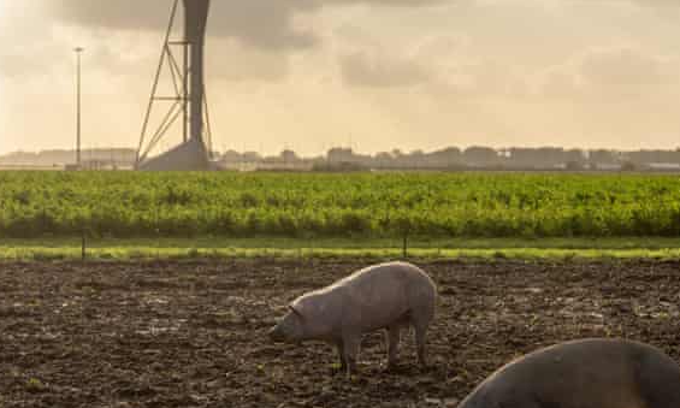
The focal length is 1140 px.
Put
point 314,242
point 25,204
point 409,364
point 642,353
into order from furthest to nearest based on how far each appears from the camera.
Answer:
1. point 25,204
2. point 314,242
3. point 409,364
4. point 642,353

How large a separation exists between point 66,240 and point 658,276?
21071 mm

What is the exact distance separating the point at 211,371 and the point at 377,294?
244cm

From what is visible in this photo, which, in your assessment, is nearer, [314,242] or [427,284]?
[427,284]

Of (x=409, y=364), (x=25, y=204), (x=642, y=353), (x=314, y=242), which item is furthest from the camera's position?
(x=25, y=204)

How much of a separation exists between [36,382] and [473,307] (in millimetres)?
9400

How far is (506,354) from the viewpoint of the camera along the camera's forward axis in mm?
15774

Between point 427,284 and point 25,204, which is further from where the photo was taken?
point 25,204

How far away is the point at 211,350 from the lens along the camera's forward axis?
1642 cm

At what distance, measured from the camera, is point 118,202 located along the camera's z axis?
46916mm

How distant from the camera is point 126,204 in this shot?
46888 millimetres

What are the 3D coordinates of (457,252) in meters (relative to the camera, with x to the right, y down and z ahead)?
(3.54, 1.45, 34.12)

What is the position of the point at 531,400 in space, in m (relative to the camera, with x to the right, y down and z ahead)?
(1.51, 1.55, 8.99)

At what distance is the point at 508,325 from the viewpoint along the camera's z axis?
61.2ft

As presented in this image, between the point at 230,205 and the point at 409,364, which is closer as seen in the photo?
the point at 409,364

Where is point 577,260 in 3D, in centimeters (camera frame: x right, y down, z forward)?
(658, 157, 3156)

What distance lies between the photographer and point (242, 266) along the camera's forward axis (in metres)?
29.2

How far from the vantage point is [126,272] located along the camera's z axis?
27.6 meters

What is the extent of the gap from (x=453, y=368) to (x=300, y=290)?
361 inches

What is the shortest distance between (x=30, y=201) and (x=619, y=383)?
4180 centimetres

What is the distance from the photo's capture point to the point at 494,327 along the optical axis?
1845 cm

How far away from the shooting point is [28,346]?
55.1 feet

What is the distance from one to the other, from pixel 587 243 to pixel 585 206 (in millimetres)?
7794
